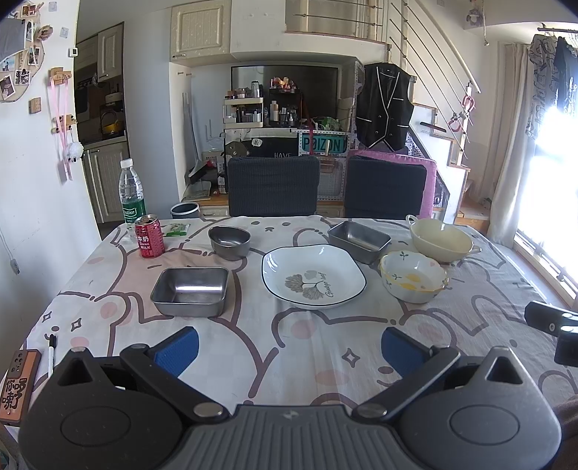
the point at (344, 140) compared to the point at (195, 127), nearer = The point at (344, 140)
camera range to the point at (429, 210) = 7 ft
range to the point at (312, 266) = 2 ft
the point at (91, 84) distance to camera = 7 ft
